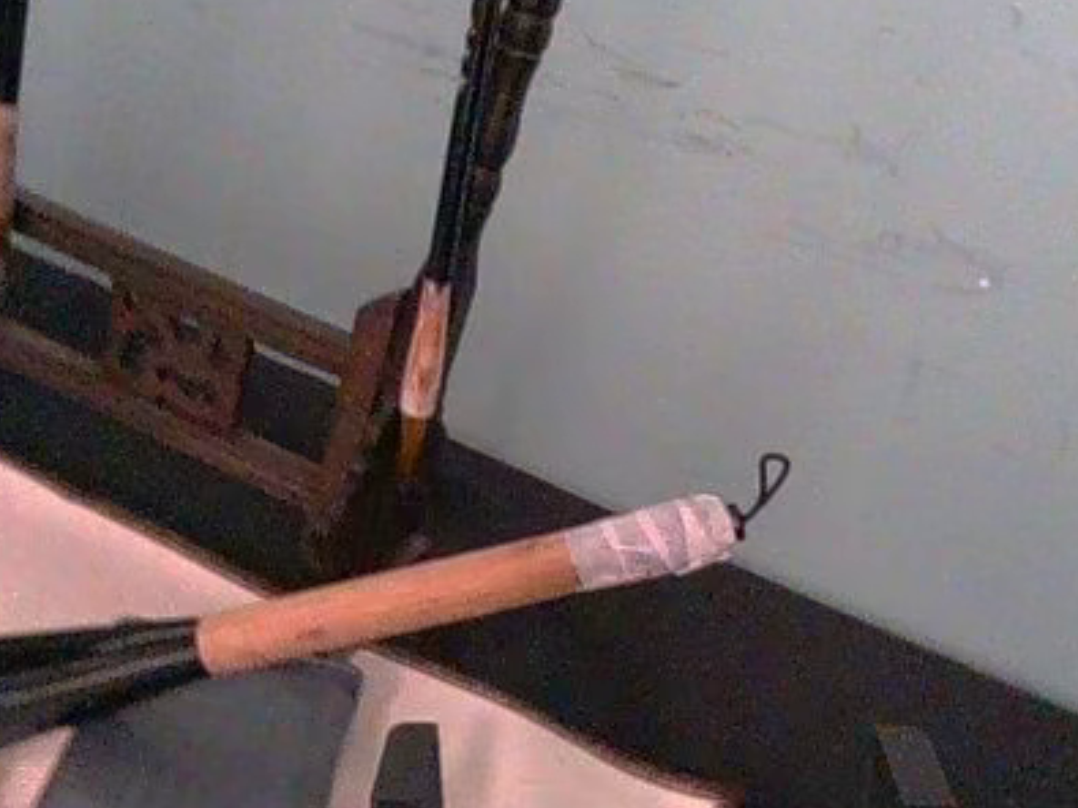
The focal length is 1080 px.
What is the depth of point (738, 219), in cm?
42.7
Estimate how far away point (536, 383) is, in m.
0.477
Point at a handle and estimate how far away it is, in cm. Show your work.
Pixel: (672, 539)
Edge pixels: (199, 654), (734, 523)
Apparent size = sqrt((734 - 199)^2 + (654 - 523)^2) = 551 px
Actual size: about 11.5 cm
Distance = focal length * actual size / apparent size = 1080 * 11.5 / 551 = 22.5 cm
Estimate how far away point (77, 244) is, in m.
0.319
